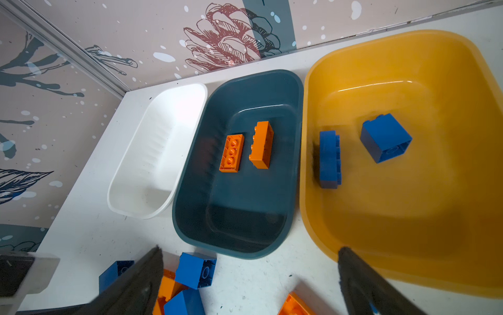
Operator: If some code reports x(the small blue lego at column 196, row 266) > x(the small blue brick at column 385, row 138) for this photo, which way across the image, left or right, does its x-axis run?
Robot: left
Operator: Shove the short blue brick at column 186, row 304 toward the small blue brick at column 385, row 138: does it go right or left in this picture?
Robot: right
